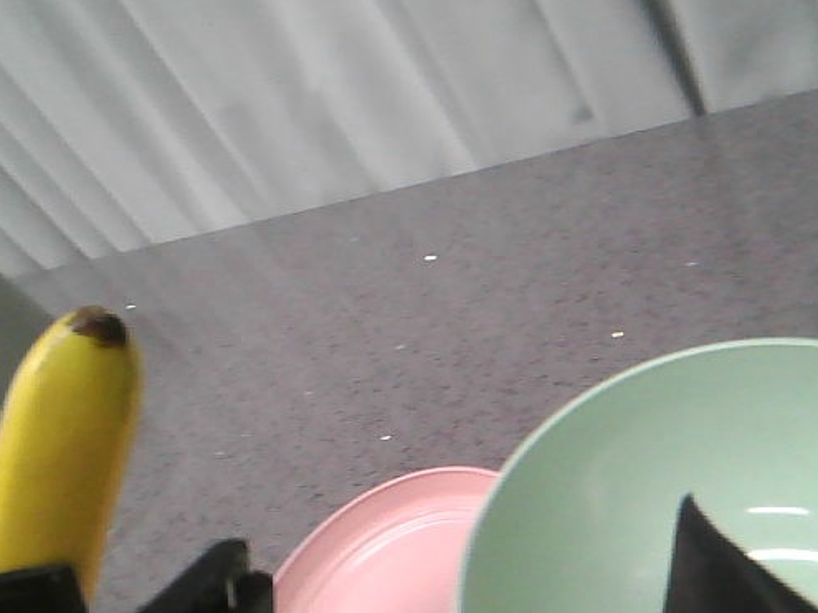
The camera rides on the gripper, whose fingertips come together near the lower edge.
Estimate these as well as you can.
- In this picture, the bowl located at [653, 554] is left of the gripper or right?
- right
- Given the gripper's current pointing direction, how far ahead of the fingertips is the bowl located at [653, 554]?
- roughly 22 centimetres
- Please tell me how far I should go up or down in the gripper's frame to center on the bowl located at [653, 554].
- down 13 centimetres
